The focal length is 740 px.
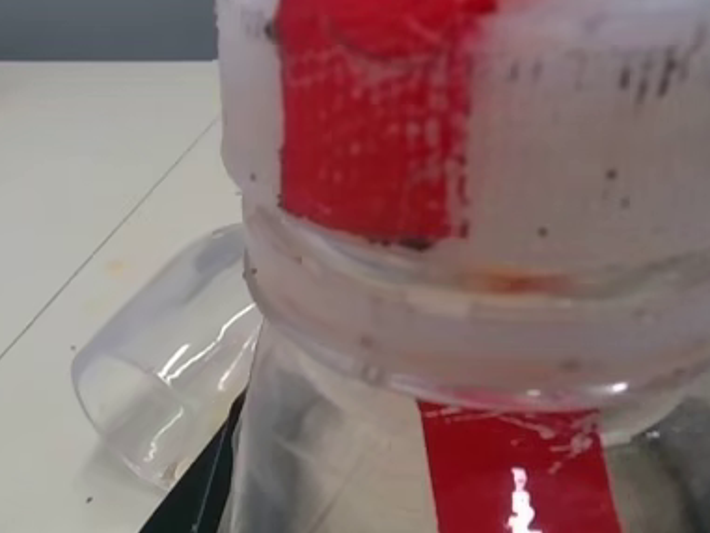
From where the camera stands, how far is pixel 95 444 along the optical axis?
0.26m

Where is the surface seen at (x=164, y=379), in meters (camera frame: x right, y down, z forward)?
(-0.062, 0.037, 0.242)

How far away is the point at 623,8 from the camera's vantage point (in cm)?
6.1

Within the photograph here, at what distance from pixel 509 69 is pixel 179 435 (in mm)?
212

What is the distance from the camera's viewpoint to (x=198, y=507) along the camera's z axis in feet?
0.23

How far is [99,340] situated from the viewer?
0.26 meters

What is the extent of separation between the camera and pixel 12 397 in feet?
0.95

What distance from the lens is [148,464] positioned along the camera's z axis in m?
0.24

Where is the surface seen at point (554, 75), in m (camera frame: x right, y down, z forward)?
(0.016, -0.016, 0.061)

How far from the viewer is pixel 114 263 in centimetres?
37.4

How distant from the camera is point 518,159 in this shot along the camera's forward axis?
6.3cm

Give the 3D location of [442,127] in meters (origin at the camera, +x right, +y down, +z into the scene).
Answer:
(0.007, -0.012, 0.063)

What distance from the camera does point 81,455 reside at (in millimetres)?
259
